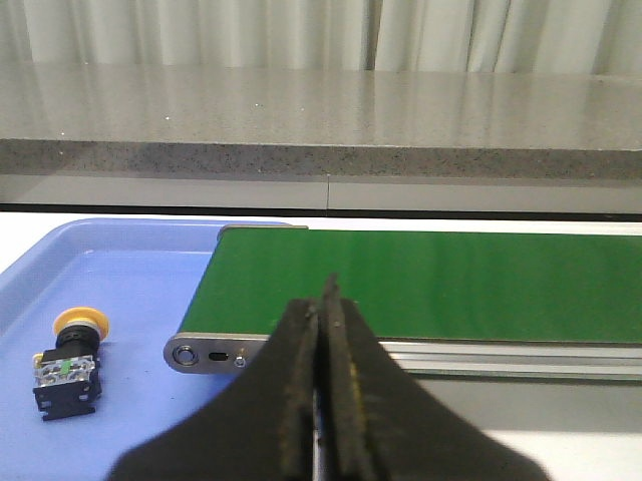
[request] distance camera the green conveyor belt @ (431, 286)
[A] 6.9 inches
[B] 14.1 inches
[reply] [B] 14.1 inches
[request] What distance is the button @ (70, 359) from the camera at?
[A] 13.1 inches
[B] 21.1 inches
[reply] [A] 13.1 inches
[request] What's the spatial distance between the spot at pixel (193, 23) and the blue tray @ (121, 291)?
[A] 153.6 inches
[B] 337.1 inches
[C] 31.9 inches
[D] 70.0 inches
[reply] [C] 31.9 inches
[request] Tell me the distance from the viewpoint to the spot at pixel (197, 65).
[A] 45.3 inches
[B] 22.2 inches
[C] 10.8 inches
[reply] [A] 45.3 inches
[request] Depth estimate for the spot at pixel (193, 23), please.
[A] 16.0 inches
[B] 70.5 inches
[C] 26.3 inches
[D] 43.0 inches
[reply] [D] 43.0 inches
